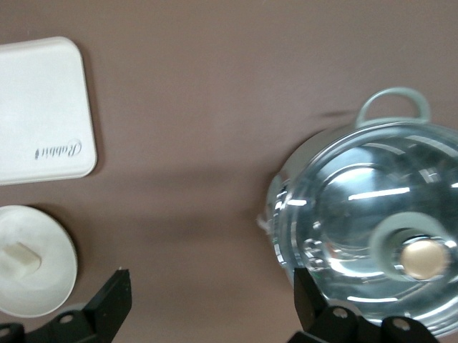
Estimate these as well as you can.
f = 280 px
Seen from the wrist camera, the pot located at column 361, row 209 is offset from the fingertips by 0.19 m to the right.
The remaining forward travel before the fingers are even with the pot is 0.22 m.
